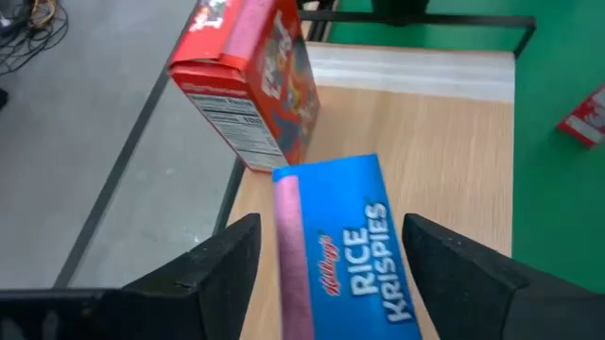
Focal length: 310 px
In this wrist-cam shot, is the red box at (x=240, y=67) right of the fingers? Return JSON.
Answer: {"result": false}
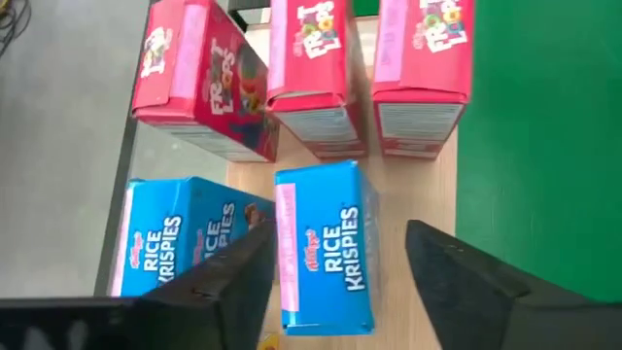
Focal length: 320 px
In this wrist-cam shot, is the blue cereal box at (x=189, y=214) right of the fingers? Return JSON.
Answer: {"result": false}
